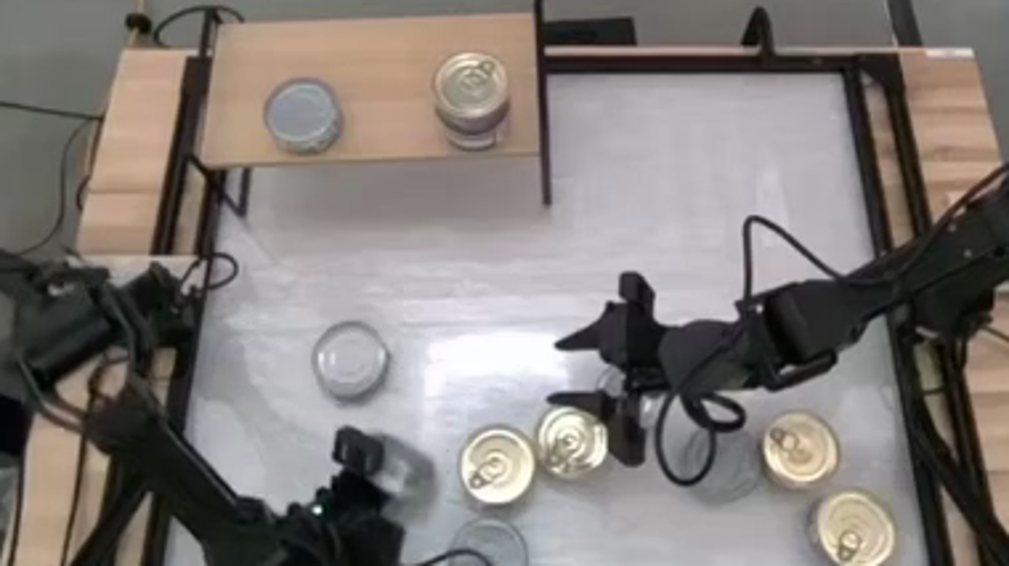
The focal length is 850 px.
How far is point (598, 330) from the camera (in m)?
0.849
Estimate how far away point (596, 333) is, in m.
0.854
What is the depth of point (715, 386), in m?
0.684
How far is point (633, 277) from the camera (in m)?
0.844
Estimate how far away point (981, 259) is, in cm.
66.5
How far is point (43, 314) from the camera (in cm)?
65.9
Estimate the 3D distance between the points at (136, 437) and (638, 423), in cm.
42.1
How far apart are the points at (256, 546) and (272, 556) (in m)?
0.018
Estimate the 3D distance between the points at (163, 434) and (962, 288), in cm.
76.4
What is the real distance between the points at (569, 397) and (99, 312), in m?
0.423
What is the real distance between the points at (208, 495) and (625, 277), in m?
0.422
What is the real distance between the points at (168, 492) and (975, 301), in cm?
78.6
